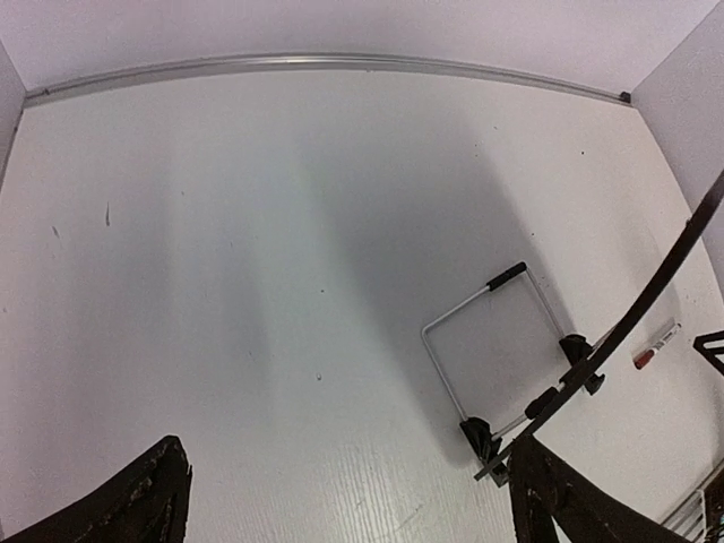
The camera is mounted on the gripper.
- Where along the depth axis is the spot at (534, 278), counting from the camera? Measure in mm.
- around 407 millimeters
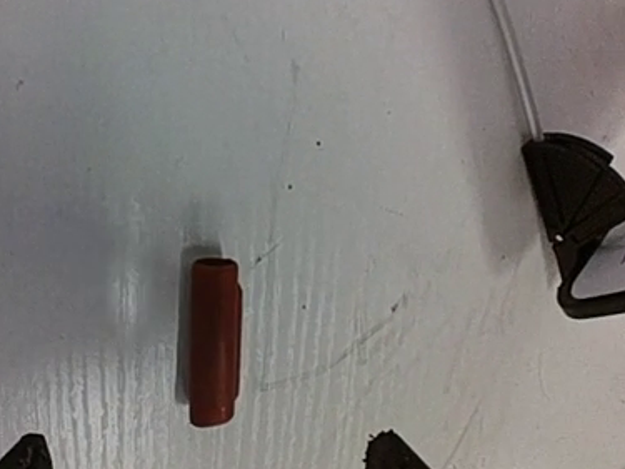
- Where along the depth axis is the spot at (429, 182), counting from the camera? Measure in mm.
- around 178 millimeters
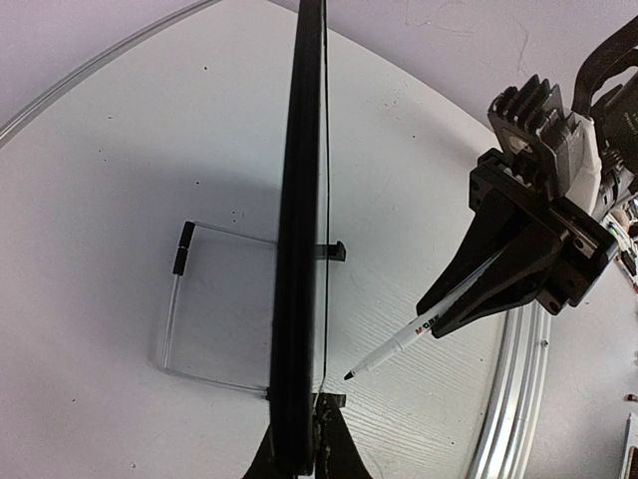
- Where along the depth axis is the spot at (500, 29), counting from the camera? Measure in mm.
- around 484 millimeters
